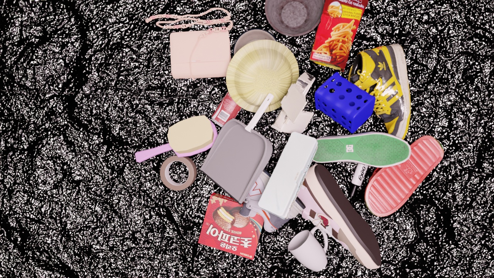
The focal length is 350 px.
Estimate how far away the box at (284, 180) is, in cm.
81.6
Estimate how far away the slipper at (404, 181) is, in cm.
88.1
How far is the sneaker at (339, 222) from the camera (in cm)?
89.2
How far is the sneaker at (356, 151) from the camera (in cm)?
87.3
